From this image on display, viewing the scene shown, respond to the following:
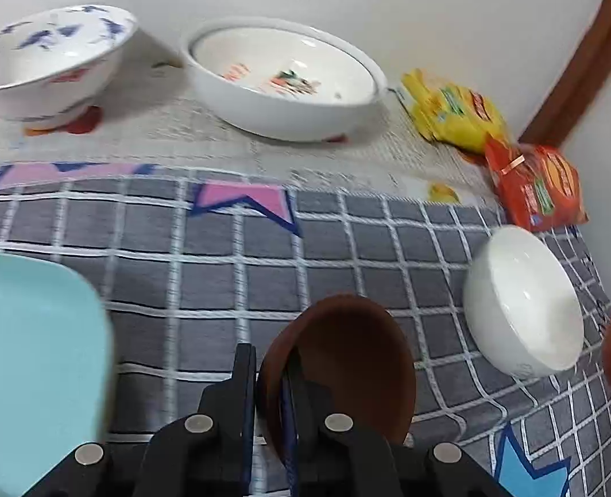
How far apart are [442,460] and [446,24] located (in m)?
0.512

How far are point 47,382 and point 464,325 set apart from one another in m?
0.286

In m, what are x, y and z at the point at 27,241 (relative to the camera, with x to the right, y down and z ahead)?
(-0.179, -0.007, 0.179)

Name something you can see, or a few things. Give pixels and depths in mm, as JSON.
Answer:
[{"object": "brown bowl", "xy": [344, 370], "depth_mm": 129}, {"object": "yellow snack packet", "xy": [454, 110], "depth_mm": 368}, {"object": "grey checked cloth", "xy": [180, 262], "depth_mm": 216}, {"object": "light blue plate", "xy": [0, 382], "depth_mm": 128}, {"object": "blue-patterned bowl", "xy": [41, 60], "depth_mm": 262}, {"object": "orange-red snack packet", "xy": [537, 186], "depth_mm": 331}]

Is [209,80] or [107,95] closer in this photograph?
[209,80]

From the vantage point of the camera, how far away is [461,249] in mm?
300

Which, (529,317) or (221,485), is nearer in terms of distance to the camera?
(221,485)

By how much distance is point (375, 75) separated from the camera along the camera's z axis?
32.6cm

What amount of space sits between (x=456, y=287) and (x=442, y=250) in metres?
0.035

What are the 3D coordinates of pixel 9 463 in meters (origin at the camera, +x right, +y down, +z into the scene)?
(-0.149, 0.111, 0.108)

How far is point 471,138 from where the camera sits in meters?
0.387

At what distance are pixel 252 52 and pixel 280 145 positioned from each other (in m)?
0.136

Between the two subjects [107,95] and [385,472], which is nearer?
[385,472]

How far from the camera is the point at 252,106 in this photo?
250 mm

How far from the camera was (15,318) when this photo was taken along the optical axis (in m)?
0.146

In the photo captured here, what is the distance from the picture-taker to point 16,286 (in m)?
0.148

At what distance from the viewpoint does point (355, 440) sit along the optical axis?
7.0 cm

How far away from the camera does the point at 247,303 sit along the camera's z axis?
21.5 cm
